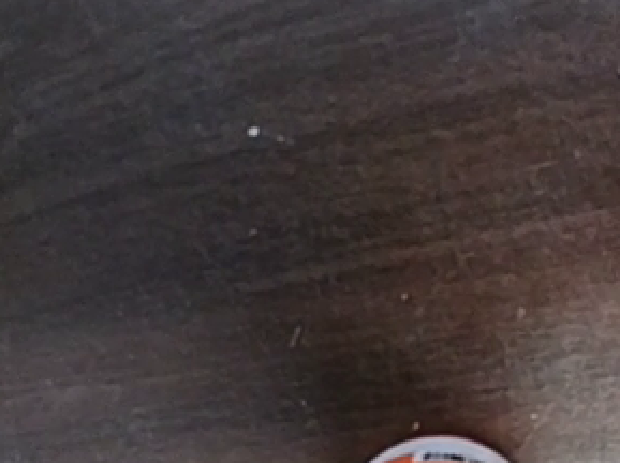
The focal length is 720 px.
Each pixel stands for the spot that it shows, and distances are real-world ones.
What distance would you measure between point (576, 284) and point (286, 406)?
8.4 cm

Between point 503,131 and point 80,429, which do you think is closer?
point 503,131

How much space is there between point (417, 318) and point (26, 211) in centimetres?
12.3

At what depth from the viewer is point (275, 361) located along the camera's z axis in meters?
0.193

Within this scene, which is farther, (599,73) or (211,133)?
(211,133)

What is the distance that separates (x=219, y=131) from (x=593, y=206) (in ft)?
0.339

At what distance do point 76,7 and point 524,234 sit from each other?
15.2 cm

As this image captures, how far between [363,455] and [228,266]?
2.48 inches

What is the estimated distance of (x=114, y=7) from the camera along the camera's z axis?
0.212m

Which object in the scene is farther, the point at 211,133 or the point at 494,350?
the point at 211,133

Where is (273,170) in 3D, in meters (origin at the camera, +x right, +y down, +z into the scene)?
(-0.010, -0.017, 0.197)

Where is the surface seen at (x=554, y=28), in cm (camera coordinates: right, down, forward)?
(6.4, -5.6, 18.3)

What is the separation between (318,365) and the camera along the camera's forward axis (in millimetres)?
190

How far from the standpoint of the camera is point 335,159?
0.633ft

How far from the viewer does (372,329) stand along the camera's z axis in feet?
0.616

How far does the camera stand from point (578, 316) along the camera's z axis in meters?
0.176

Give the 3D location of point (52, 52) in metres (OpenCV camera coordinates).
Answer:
(-0.082, -0.057, 0.216)

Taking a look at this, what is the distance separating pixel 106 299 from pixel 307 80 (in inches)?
3.33

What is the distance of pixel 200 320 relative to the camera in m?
0.198

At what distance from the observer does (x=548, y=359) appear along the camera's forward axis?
177mm

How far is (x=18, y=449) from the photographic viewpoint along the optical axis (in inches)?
8.25
